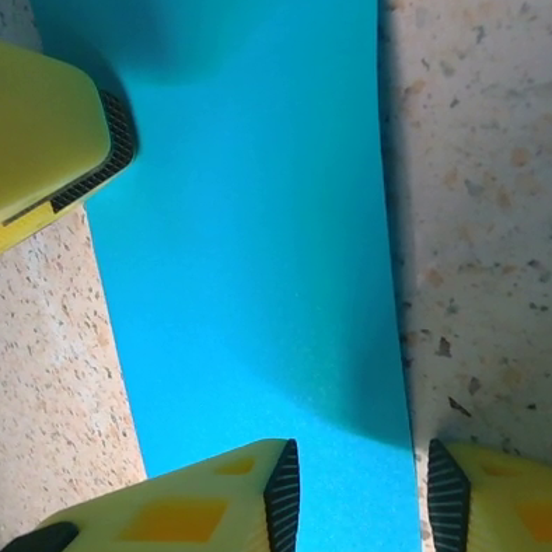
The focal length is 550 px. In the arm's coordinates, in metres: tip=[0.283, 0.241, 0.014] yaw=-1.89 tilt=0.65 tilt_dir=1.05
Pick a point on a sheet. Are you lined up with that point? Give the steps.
Sheet: pixel (244, 201)
Spot straight below the gripper: (389, 444)
Error right in the image ≈ -0.032 m
Error up in the image ≈ 0.041 m
Image right, in the arm's axes = (cos(yaw), sin(yaw)) = (cos(-1.89), sin(-1.89)) = (-0.314, -0.949)
Image up, in the arm's axes = (-sin(yaw), cos(yaw)) = (0.949, -0.314)
Move = error right · image right + error up · image up = -0.032 · (-0.314, -0.949) + 0.041 · (0.949, -0.314) = (0.049, 0.017) m
Target = tip + move = (0.283, 0.241) + (0.049, 0.017) = (0.332, 0.258) m
Distance to move = √(0.049² + 0.017²) = 0.052 m
Lined up (within 0.02 m)? 0.052 ≥ 0.02, so no
